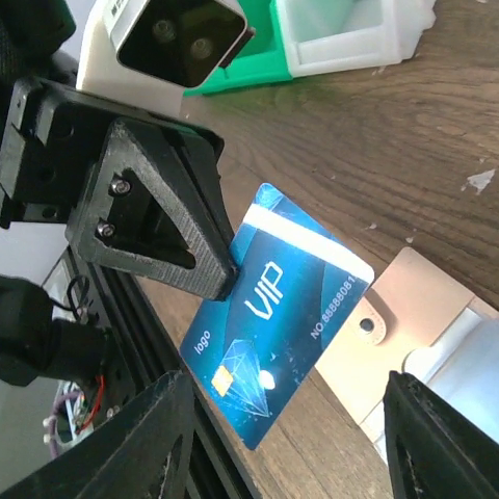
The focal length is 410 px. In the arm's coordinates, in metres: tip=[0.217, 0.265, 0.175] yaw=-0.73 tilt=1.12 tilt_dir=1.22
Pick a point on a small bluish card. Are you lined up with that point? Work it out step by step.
Small bluish card: pixel (251, 345)
Where the gripper would land if lowered straight down: (484, 451)
Gap right in the picture ~ -0.038 m
Gap up in the picture ~ 0.026 m
Picture right, in the arm's axes = (cos(yaw), sin(yaw)) = (cos(-0.73), sin(-0.73)) = (0.745, -0.667)
Picture up, in the arm's axes = (-sin(yaw), cos(yaw)) = (0.667, 0.745)
Move = gap right * picture right + gap up * picture up = -0.038 * (0.745, -0.667) + 0.026 * (0.667, 0.745) = (-0.011, 0.045) m
New position = tip + move = (0.217, 0.265) + (-0.011, 0.045) = (0.206, 0.310) m
Distance to move = sqrt((-0.011)**2 + 0.045**2) = 0.046 m
Lined up (within 0.02 m)? 0.046 >= 0.02, so no
